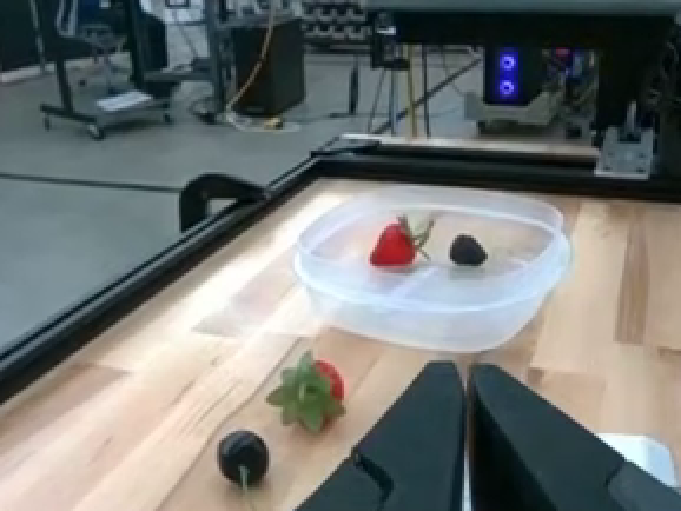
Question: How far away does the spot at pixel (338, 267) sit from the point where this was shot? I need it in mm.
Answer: 532 millimeters.

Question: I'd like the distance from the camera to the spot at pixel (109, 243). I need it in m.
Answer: 2.655 meters.

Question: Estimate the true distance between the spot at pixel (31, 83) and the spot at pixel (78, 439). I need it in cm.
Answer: 531.4 centimeters.

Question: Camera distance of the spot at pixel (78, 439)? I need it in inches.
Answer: 15.9 inches.

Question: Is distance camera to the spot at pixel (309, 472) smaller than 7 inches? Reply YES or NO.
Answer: NO.

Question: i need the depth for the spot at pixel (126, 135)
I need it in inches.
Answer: 156.8 inches.

